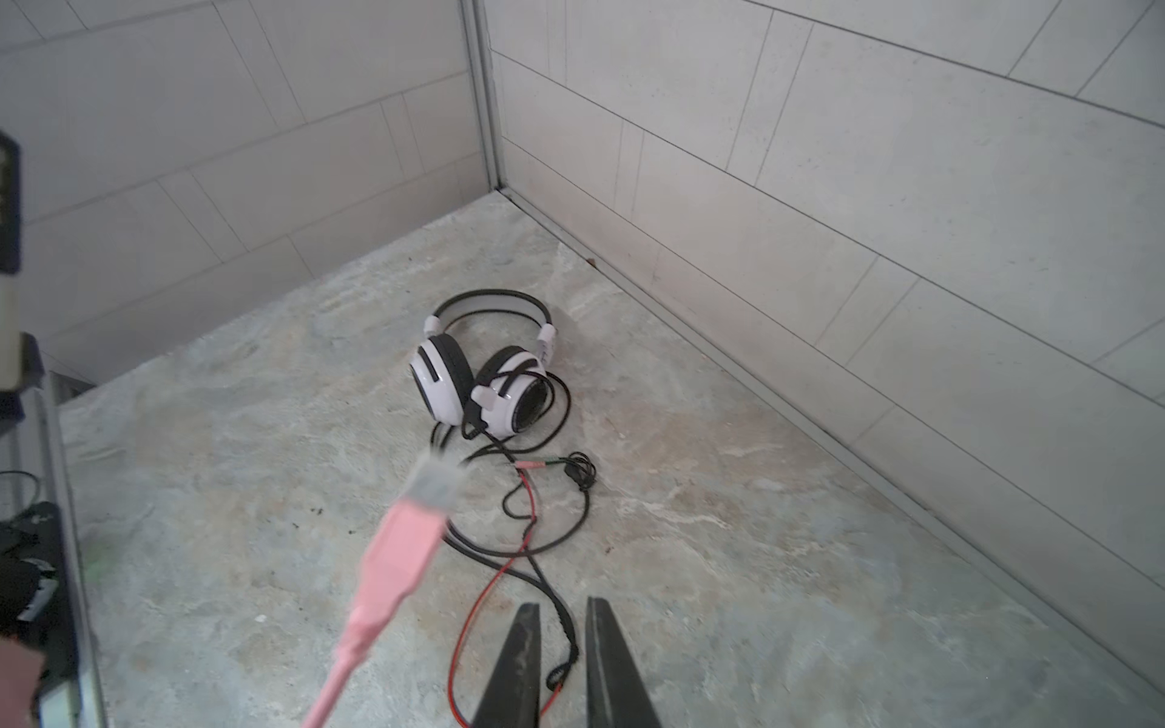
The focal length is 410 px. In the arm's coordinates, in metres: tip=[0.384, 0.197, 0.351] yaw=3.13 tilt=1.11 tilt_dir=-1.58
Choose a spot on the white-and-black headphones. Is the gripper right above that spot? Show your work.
White-and-black headphones: pixel (486, 372)
Where the gripper would land: (557, 698)
Offset right in the image ≈ -0.074 m
Offset up in the image ≈ 0.262 m
Image right, in the arm's axes = (cos(yaw), sin(yaw)) = (cos(3.13), sin(3.13)) = (-1.000, 0.012)
Image up, in the arm's axes = (-sin(yaw), cos(yaw)) = (-0.012, -1.000)
Move = offset right × image right + offset up × image up = -0.074 × (-1.000, 0.012) + 0.262 × (-0.012, -1.000) = (0.071, -0.263) m
Target = tip + move = (0.384, 0.197) + (0.071, -0.263) = (0.455, -0.066) m
Length of the move = √(0.071² + (-0.263)²) = 0.272 m
Lined up (within 0.02 m)? 0.272 ≥ 0.02, so no
